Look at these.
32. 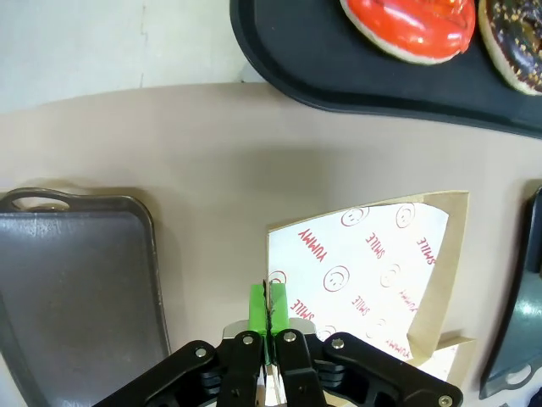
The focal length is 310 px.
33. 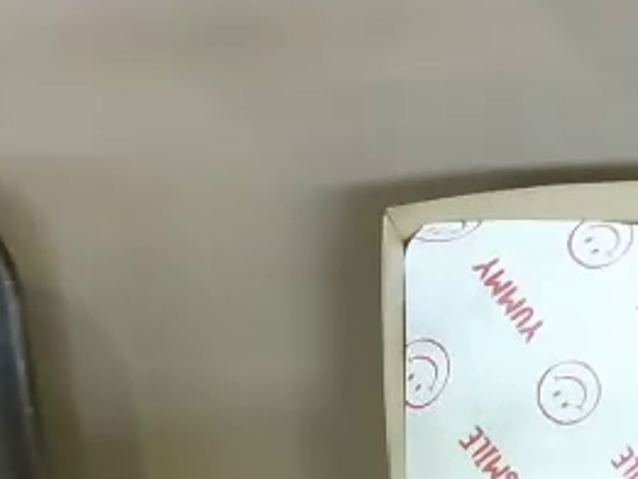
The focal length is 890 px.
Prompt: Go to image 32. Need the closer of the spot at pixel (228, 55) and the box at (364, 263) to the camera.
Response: The box at (364, 263).

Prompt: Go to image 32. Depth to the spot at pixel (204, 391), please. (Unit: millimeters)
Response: 88mm.

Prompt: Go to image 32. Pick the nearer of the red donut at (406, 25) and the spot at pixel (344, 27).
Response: The red donut at (406, 25).

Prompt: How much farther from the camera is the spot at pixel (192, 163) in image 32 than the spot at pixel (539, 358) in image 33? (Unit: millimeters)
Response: 63mm.

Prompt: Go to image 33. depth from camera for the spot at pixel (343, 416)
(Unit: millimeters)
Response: 226mm.

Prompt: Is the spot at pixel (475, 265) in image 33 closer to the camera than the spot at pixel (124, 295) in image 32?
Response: Yes.

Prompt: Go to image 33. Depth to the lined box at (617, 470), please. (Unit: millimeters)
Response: 230mm.

